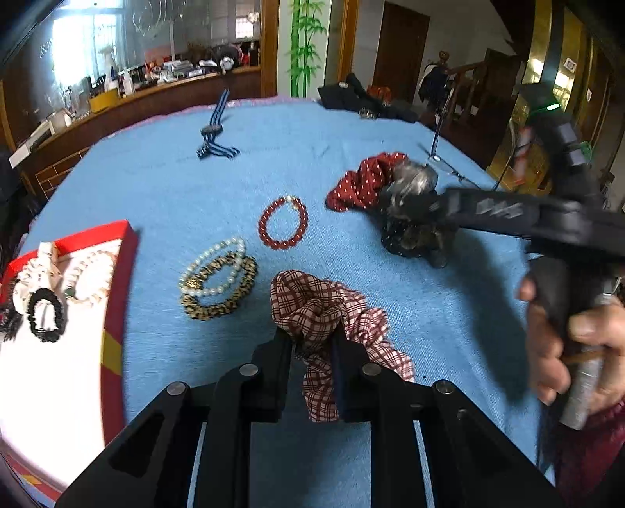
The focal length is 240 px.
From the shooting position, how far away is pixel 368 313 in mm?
127

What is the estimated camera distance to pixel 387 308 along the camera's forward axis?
0.176 meters

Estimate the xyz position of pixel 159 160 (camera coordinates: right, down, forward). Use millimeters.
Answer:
(-246, -164, 309)

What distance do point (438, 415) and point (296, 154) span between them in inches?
13.43

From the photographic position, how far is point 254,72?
1.853 feet

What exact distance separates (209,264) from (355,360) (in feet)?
0.486

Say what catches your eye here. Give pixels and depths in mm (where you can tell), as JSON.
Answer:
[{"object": "red-rimmed tray", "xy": [117, 281], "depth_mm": 148}, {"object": "plaid scrunchie", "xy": [328, 313], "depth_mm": 106}, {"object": "black hair tie", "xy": [46, 319]}, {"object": "leopard-print band", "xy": [224, 307]}, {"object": "pale bead bracelet", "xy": [94, 276]}]

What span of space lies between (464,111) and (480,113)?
25.0 centimetres

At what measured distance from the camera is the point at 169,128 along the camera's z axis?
1.321 ft

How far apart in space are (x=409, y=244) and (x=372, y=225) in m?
0.048

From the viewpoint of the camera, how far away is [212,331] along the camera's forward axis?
0.508 feet

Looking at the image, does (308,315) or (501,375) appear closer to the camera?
(308,315)

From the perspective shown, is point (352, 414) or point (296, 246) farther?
point (296, 246)

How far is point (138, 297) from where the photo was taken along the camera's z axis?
16.4cm

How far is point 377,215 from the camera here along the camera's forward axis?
0.808 ft

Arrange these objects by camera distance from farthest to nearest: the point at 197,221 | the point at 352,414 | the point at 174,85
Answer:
1. the point at 174,85
2. the point at 197,221
3. the point at 352,414

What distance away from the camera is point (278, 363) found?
0.083m

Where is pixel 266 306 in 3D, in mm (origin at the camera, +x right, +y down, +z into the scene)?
(-32, 33, 171)
